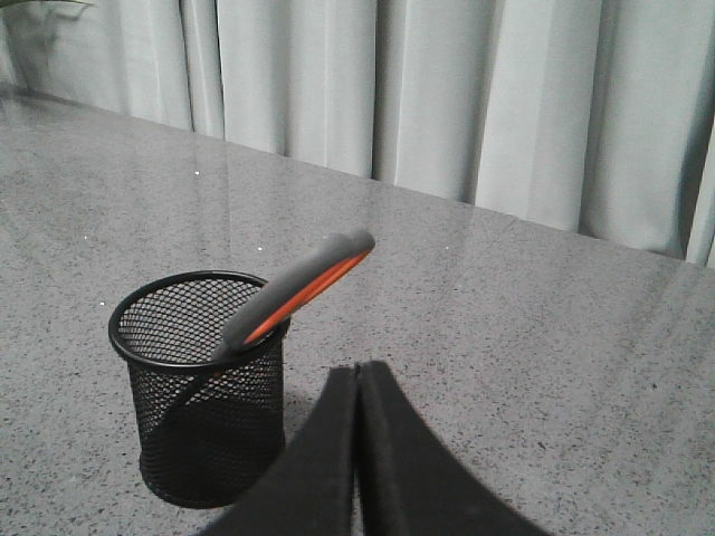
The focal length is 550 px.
Q: Say the depth of the spot at (553,407). I need it in mm.
A: 379 mm
Q: Say the depth of the spot at (121,19). I need it in mm.
A: 898 mm
Q: Say the depth of the spot at (140,510). I need it in mm.
A: 288 mm
